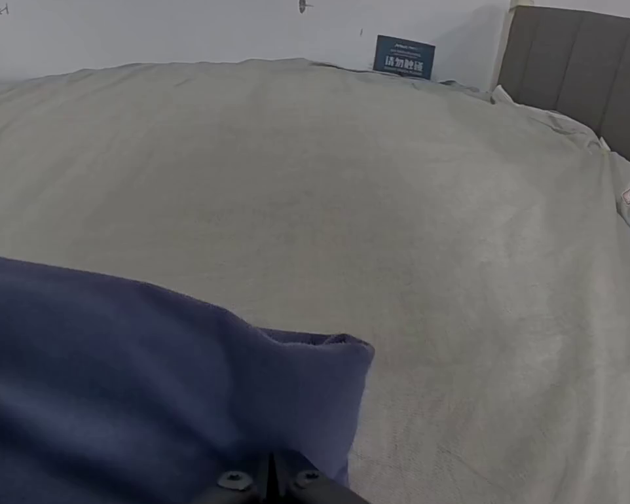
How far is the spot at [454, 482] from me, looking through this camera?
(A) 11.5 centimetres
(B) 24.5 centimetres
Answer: (A)
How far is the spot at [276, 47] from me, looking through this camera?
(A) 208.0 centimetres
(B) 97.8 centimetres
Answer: (B)
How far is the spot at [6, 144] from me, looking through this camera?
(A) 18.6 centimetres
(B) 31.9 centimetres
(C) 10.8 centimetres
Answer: (B)
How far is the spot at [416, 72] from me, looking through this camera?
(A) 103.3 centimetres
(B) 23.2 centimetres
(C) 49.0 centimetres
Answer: (A)
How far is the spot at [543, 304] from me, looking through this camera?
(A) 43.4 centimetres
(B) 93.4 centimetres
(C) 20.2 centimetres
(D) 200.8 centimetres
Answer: (C)
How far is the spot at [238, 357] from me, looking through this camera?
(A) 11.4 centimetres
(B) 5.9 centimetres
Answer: (A)
